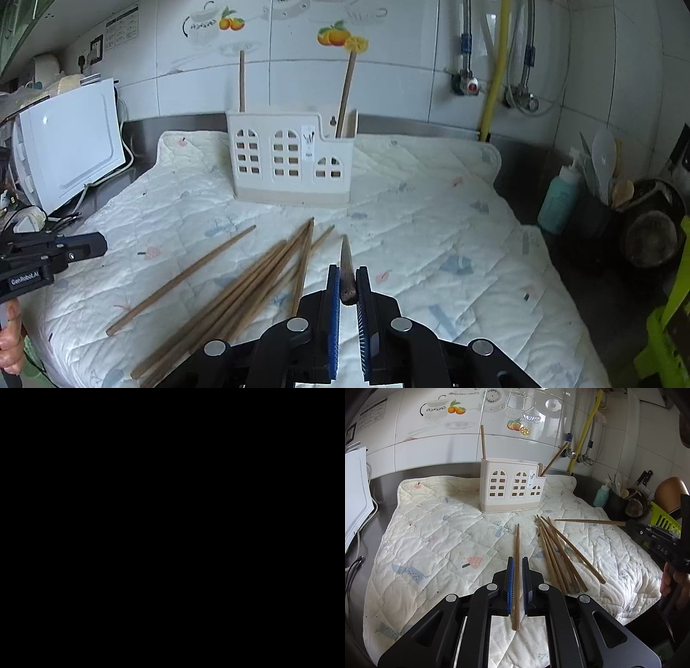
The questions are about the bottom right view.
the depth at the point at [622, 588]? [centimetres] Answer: 19.6 cm
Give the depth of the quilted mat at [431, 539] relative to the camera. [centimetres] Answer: 23.7 cm
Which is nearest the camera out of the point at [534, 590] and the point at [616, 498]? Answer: the point at [534, 590]
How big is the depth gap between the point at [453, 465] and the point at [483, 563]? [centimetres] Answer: 16.7 cm
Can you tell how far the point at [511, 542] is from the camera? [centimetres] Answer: 27.5 cm
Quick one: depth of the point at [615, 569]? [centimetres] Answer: 24.3 cm
